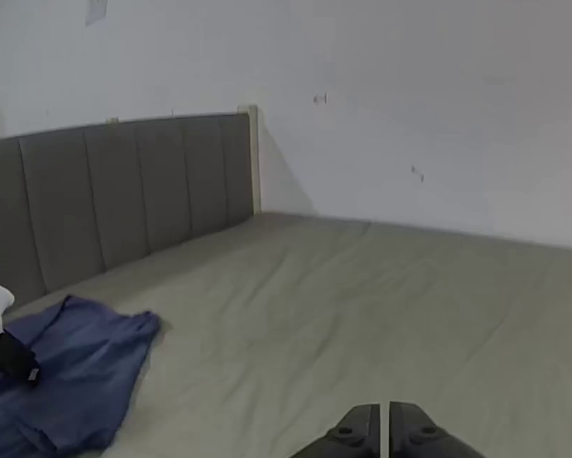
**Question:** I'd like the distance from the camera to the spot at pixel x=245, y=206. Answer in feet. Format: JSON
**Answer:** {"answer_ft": 4.6}

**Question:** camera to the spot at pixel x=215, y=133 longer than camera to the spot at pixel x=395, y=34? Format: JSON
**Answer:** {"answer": true}

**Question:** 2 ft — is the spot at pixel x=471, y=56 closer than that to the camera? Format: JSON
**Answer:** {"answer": false}

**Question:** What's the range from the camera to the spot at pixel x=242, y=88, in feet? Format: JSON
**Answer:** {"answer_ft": 4.7}

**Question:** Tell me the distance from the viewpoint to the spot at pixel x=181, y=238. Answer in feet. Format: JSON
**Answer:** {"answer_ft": 3.8}

